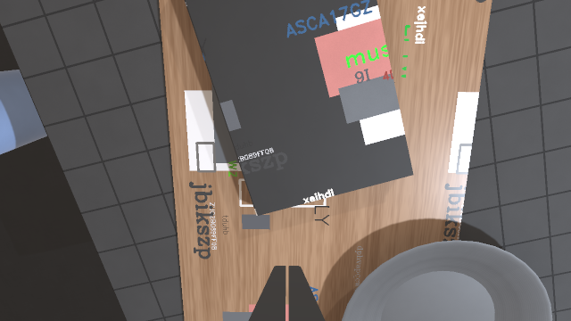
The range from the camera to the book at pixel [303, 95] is 29.3 centimetres.
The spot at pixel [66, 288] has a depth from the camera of 113.4 centimetres.
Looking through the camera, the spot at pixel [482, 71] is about 30.6 centimetres away.
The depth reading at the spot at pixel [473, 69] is 30.4 centimetres.
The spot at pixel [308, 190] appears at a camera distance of 31.3 centimetres.
